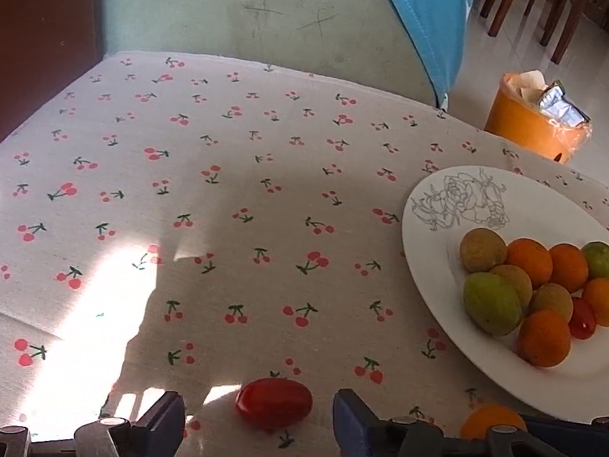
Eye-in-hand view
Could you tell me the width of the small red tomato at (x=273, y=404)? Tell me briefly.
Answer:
Approximately 0.022 m.
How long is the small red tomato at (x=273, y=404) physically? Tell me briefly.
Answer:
It measures roughly 0.031 m.
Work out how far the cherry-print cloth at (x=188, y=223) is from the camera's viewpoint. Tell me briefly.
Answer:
Close to 0.254 m.
